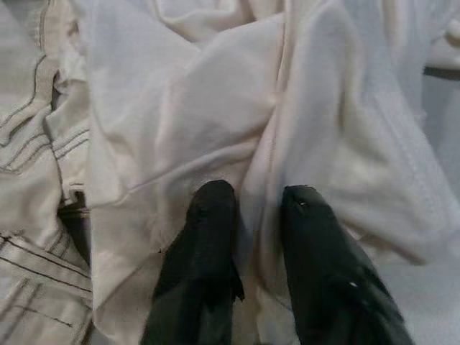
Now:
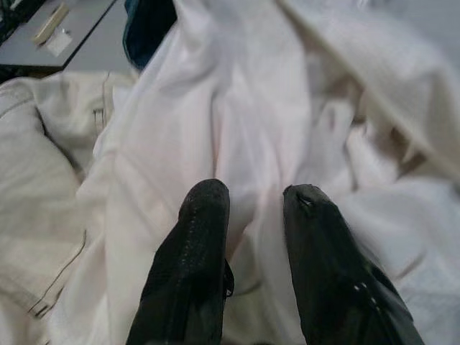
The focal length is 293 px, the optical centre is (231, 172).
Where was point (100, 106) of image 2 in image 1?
out of view
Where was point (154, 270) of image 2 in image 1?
on the gripper
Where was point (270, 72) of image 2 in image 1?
out of view
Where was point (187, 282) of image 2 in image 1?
on the gripper
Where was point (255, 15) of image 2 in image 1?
out of view
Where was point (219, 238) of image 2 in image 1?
on the gripper
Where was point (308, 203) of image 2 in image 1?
on the gripper
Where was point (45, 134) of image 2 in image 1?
out of view
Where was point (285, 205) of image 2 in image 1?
on the gripper
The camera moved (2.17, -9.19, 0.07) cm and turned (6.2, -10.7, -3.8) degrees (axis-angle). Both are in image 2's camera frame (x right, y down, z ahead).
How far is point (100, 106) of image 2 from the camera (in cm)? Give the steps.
Same point in image 1: out of view, so can't triangulate
Depth ~ 24.7 cm
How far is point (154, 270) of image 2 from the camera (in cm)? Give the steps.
Same point in image 1: it moves with the camera, so can't triangulate
Depth ~ 6.4 cm
